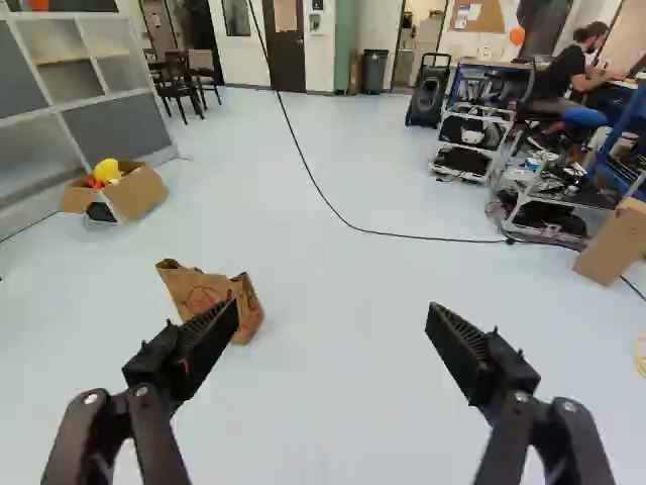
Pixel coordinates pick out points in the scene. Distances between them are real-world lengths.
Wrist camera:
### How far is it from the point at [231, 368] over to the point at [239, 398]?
Around 13.5 centimetres.

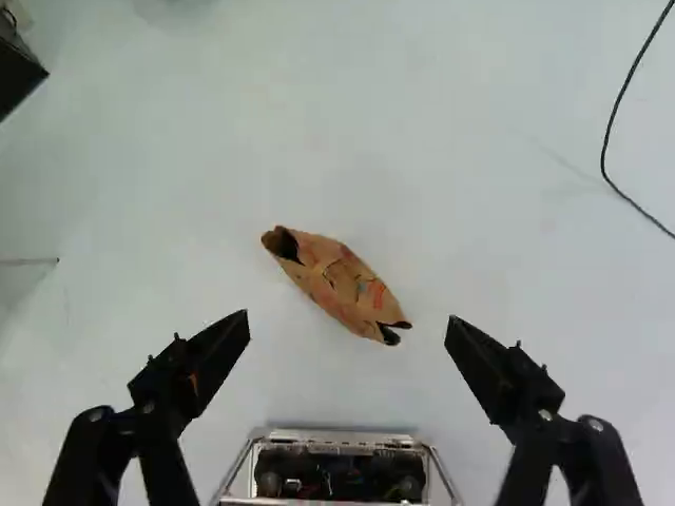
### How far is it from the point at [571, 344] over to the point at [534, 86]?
Around 95.3 centimetres.

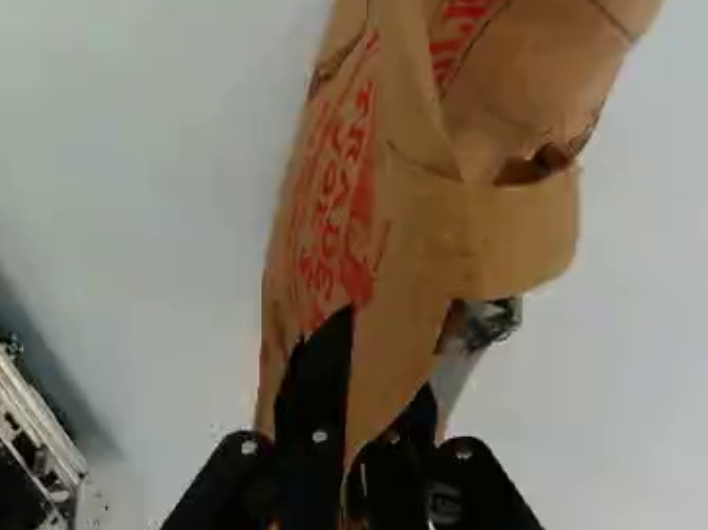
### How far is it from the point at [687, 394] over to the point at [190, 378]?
Around 56.2 centimetres.

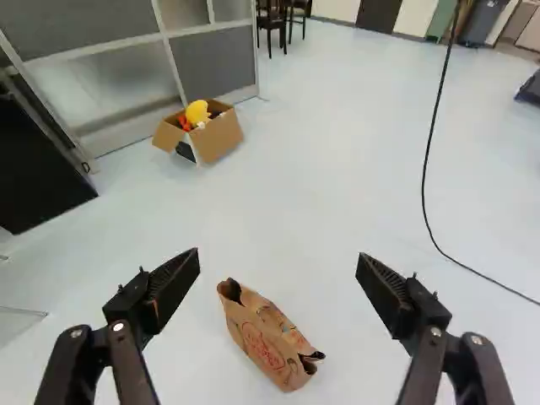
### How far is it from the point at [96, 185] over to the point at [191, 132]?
Around 85.0 centimetres.

